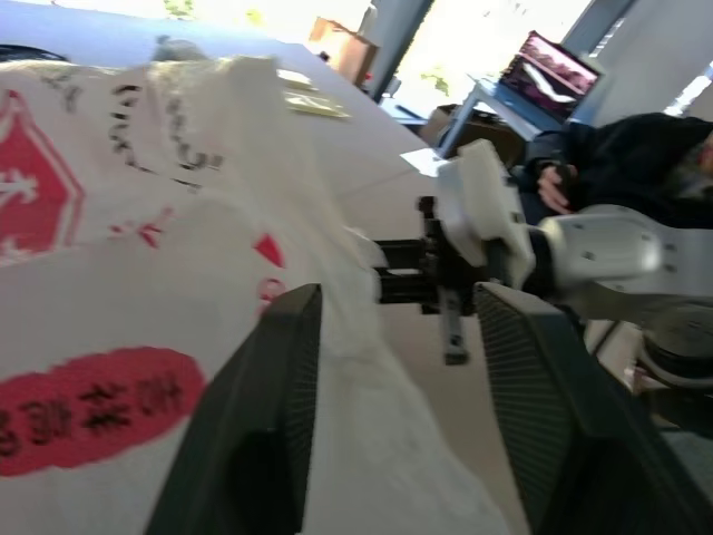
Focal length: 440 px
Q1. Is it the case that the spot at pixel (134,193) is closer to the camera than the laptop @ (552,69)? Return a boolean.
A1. True

